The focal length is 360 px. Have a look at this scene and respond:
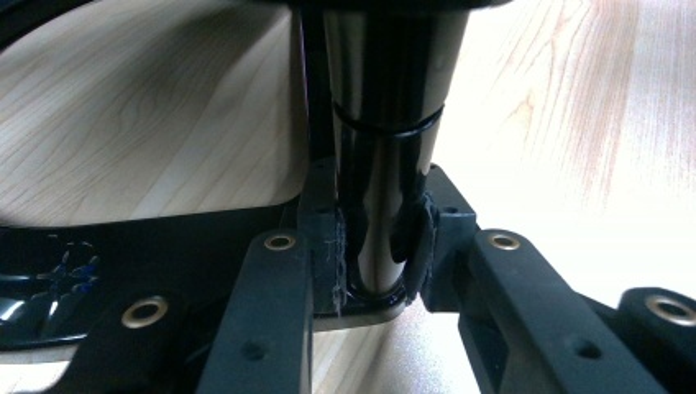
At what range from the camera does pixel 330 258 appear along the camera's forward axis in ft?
0.271

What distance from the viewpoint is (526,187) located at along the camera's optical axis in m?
0.136

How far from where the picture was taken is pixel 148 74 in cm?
17.5

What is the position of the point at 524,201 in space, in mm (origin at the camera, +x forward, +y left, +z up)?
(132, -66, -1)

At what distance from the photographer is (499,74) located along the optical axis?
170mm

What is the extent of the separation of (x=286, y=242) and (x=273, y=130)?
0.086 metres

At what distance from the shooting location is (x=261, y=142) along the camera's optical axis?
0.150 m

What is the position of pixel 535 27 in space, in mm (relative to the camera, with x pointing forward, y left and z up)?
(190, -101, 91)

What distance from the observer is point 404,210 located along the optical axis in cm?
7.7

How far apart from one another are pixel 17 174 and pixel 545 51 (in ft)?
0.804

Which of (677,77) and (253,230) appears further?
(677,77)

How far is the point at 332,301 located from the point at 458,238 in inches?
1.35

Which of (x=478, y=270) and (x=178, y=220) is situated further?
(x=178, y=220)

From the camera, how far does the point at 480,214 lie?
130 millimetres

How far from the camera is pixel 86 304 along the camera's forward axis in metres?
0.096

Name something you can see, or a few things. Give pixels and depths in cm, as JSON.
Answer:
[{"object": "glossy black post", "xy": [386, 148], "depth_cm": 6.3}]

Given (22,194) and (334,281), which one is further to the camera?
(22,194)

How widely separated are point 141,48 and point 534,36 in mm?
206
